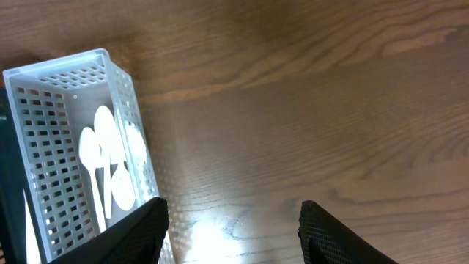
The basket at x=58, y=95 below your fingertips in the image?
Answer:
no
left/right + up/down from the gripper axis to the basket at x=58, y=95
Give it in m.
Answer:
0.255 meters to the left / 0.025 meters down
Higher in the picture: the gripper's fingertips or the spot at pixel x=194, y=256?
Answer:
the gripper's fingertips
